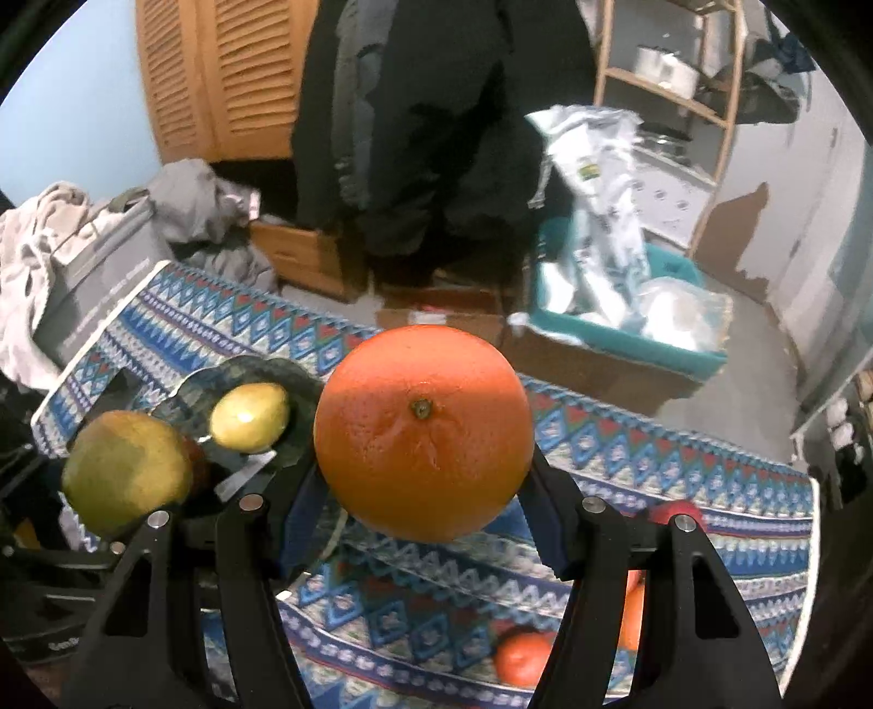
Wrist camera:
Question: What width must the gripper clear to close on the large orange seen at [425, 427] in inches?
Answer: 2.6 inches.

